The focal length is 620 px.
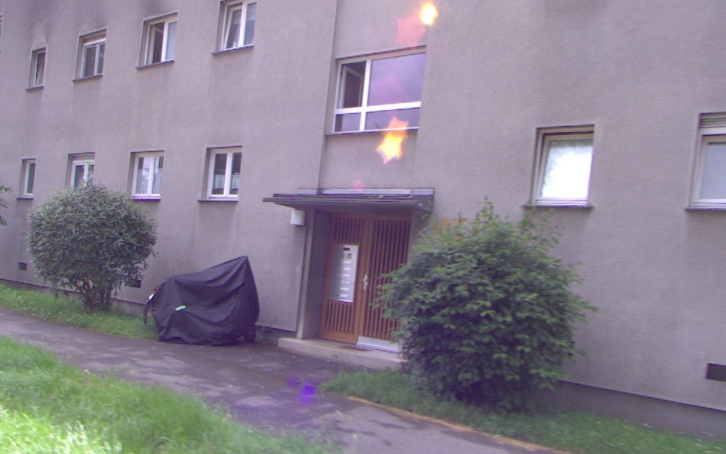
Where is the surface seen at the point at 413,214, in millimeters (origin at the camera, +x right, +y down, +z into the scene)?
(744, -163, 9306)

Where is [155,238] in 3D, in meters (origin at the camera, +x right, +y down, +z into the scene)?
(-4.32, 0.23, 12.55)

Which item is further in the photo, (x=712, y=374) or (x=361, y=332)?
(x=361, y=332)

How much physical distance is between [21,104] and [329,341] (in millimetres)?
11485

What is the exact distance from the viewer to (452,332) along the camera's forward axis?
6337 mm

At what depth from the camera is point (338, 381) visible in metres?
7.41

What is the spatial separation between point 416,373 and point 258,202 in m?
4.84

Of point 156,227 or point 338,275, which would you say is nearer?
point 338,275

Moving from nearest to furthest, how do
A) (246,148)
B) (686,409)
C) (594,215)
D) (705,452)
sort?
(705,452), (686,409), (594,215), (246,148)

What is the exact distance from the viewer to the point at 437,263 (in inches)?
255

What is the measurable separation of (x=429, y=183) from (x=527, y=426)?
4.10 m

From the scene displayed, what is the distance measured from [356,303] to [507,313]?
14.5ft

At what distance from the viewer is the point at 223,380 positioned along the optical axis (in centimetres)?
686

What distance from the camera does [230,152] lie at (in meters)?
11.8

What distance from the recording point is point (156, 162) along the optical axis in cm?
1305

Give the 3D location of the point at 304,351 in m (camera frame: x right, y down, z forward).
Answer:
(-0.94, 1.93, 9.73)

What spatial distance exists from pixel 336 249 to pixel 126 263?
144 inches

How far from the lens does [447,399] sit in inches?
266

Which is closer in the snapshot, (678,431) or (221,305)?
(678,431)

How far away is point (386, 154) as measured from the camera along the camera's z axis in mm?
9781

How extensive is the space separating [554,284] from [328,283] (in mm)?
4819

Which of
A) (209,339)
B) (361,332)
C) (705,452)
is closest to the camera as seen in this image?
(705,452)

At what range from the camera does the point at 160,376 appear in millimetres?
6650
